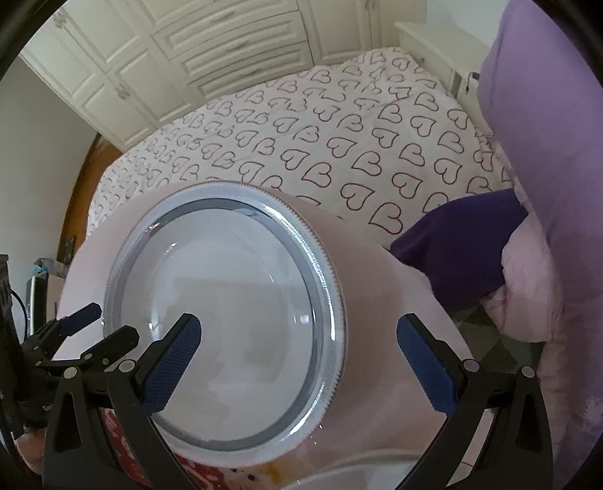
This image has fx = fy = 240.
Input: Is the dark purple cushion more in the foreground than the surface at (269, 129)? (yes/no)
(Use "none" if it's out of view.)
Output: Yes.
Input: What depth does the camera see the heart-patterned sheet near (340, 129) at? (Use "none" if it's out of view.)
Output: Approx. 704 mm.
